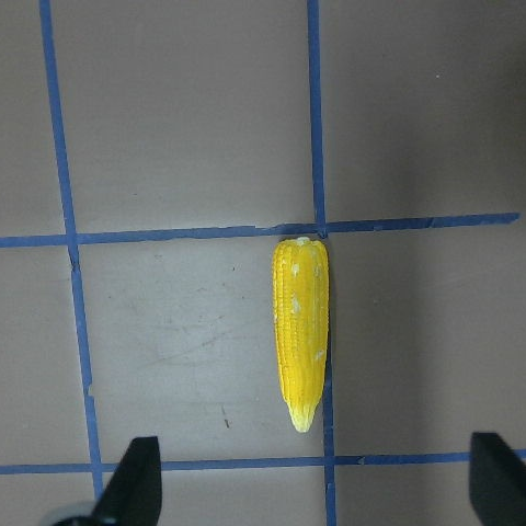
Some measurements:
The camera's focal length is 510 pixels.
the corn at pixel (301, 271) less than 140 mm from the end effector fingertips no
